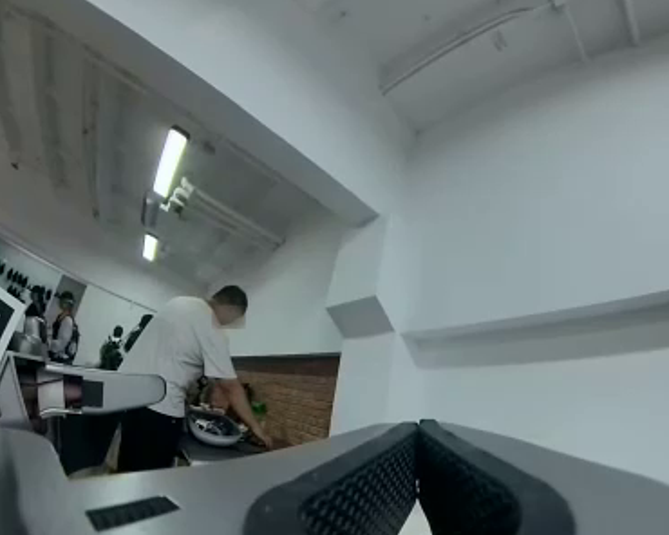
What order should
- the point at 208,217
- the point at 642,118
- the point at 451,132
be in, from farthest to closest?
the point at 208,217
the point at 451,132
the point at 642,118

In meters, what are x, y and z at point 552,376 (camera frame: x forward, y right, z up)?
(0.740, 0.775, -0.408)

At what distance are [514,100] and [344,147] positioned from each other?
1119mm

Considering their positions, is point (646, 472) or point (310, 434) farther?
point (310, 434)

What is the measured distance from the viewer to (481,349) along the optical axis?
102.4 centimetres

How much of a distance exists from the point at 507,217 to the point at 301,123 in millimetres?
1086

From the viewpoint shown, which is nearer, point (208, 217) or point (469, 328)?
point (469, 328)

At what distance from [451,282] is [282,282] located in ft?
6.39

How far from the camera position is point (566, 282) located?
2.345ft

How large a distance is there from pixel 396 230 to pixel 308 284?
109.1 centimetres

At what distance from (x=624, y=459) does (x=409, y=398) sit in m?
0.92

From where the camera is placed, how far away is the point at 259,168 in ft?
8.99

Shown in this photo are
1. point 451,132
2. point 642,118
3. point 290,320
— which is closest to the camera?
point 642,118

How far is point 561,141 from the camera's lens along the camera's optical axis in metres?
0.95

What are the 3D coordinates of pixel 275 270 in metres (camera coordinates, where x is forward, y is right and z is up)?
(3.114, -0.647, -0.027)

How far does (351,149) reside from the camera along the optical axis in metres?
1.52

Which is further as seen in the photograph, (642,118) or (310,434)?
(310,434)

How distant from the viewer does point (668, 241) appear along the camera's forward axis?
458mm

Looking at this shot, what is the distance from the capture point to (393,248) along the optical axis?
4.589ft

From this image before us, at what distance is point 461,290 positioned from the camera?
1.07m

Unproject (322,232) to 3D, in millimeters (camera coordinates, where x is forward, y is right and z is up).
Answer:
(2592, -113, 325)

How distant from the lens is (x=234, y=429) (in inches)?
60.12

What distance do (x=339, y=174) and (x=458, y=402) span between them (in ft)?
4.08
